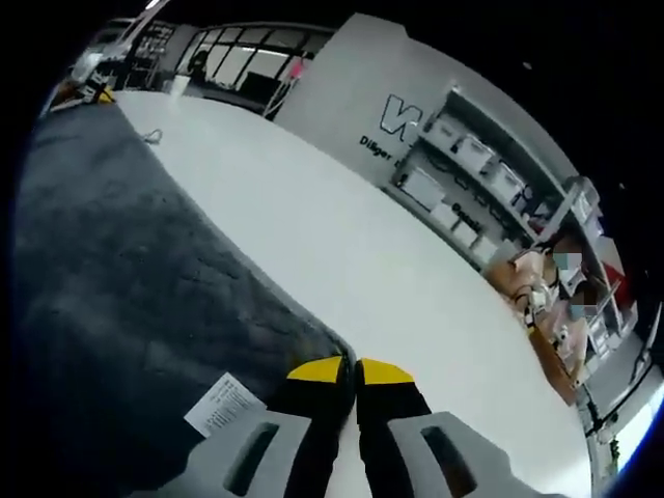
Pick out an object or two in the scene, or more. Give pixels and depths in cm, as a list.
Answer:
- table (415,270): 32.7 cm
- white care label (219,406): 6.3 cm

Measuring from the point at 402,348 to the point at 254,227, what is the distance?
16.2cm

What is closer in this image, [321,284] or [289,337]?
[289,337]

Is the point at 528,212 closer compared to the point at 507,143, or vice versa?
the point at 507,143

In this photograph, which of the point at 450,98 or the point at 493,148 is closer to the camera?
the point at 450,98

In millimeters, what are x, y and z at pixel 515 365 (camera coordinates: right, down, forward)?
(327, 206, 285)

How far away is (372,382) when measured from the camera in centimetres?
8.4

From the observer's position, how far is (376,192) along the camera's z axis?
68.1cm

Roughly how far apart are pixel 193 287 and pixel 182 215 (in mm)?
73

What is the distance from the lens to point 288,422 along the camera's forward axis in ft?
0.185

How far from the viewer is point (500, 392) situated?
0.625 feet

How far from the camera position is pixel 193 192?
0.534 feet

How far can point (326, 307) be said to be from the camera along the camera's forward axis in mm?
157

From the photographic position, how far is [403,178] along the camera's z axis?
1976 millimetres

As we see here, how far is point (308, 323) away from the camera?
12.6 cm

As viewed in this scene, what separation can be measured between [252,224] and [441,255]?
0.482m

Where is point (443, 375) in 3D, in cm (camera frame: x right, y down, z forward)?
(9.2, 10.7, 16.6)

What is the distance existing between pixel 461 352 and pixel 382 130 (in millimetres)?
2539
